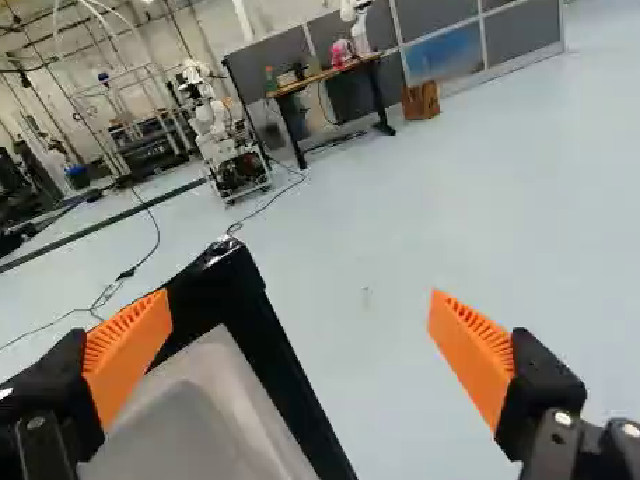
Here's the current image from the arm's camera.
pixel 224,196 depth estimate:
294.7 cm
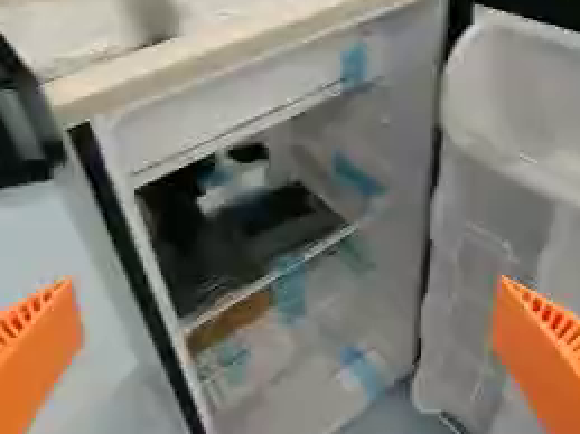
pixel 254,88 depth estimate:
56.5 cm
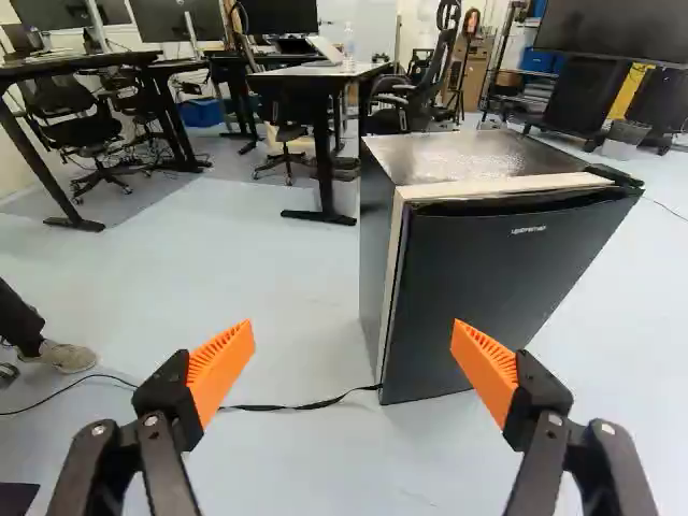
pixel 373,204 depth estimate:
65.1 cm
